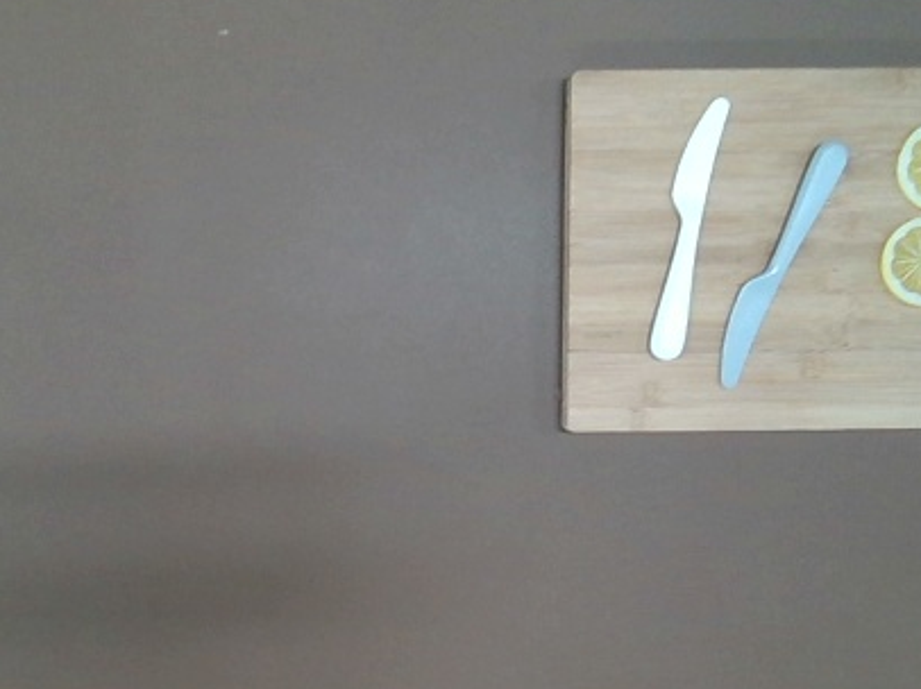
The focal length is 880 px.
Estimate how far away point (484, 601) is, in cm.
62.7
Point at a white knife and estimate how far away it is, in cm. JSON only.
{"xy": [695, 166], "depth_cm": 57.4}
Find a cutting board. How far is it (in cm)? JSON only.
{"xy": [847, 356], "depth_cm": 59.5}
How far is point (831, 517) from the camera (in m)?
0.619
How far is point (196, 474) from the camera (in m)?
0.615
